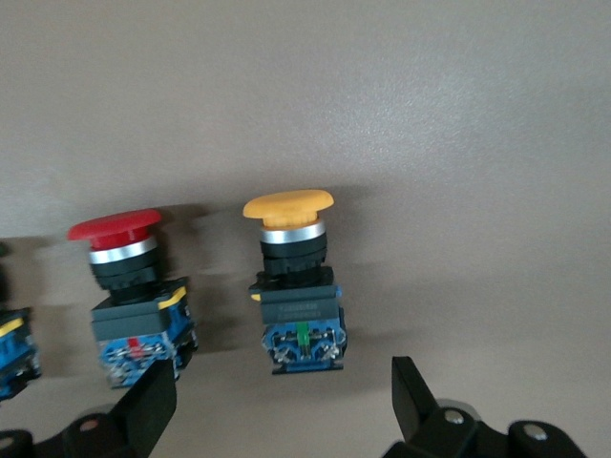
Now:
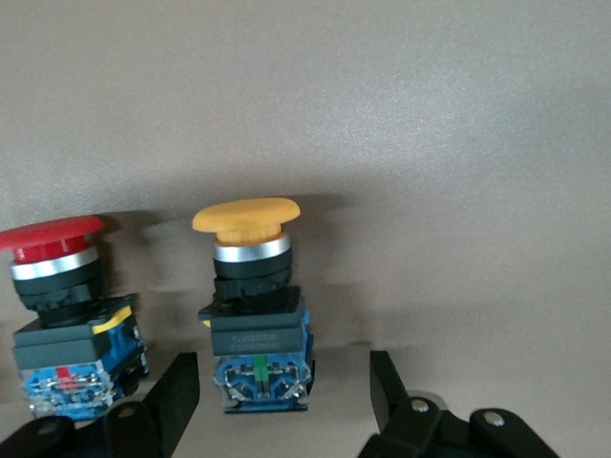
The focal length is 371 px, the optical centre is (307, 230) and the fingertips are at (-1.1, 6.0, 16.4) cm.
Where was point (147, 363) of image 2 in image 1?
[197, 337]
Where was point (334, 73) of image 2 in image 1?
[357, 82]
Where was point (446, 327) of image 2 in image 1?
[457, 299]
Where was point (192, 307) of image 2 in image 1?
[236, 287]
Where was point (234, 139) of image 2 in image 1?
[272, 140]
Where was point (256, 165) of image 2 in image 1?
[291, 162]
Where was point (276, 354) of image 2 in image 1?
[316, 321]
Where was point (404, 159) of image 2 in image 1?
[418, 154]
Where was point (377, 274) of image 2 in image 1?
[397, 254]
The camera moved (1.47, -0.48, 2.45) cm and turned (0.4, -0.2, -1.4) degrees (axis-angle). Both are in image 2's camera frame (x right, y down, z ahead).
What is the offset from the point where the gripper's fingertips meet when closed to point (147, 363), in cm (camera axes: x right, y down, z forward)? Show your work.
In image 1: (197, 337)
Lens distortion: small
With the camera's turn undone = (197, 337) rotated by (-0.4, 0.2, 1.4) degrees = (196, 337)
Shift in x = 196 - 147 = 49 px
Pixels from centre = 196 - 307 = -111 px
Depth = (focal length * move right - pixels from centre * move ahead) / shift = (371 * 1.47 - (-111) * 2.45) / 49 = (545.37 - (-271.95)) / 49 = 817.32 / 49 = 16.7 cm
Right of the camera = (x - centre x) * depth / focal length = (147 - 307) * 16.7 / 371 = -7.2 cm
Down from the camera = (y - centre y) * depth / focal length = (363 - 230) * 16.7 / 371 = 6.0 cm
Offset = (right, down, depth) - fingertips = (-7.2, 6.0, 16.7) - (-1.1, 6.0, 16.4) = (-6.1, 0.0, 0.3) cm
If I closed now, would that point be between the fingertips? no
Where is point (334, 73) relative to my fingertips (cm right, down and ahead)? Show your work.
In image 1: (357, 82)
Lens distortion: small
With the camera's turn undone = (357, 82) rotated by (-0.4, 0.2, 1.4) degrees = (362, 86)
Shift in x = 362 - 334 = 28 px
Pixels from centre = 362 - 307 = 55 px
Depth = (focal length * move right - pixels from centre * move ahead) / shift = (371 * 1.47 - 55 * 2.45) / 28 = (545.37 - 134.75) / 28 = 410.62 / 28 = 14.7 cm
Right of the camera = (x - centre x) * depth / focal length = (334 - 307) * 14.7 / 371 = 1.1 cm
Down from the camera = (y - centre y) * depth / focal length = (73 - 230) * 14.7 / 371 = -6.2 cm
Offset = (right, down, depth) - fingertips = (1.1, -6.2, 14.7) - (-1.1, 6.0, 16.4) = (2.2, -12.2, -1.7) cm
If I closed now, would that point be between the fingertips? no
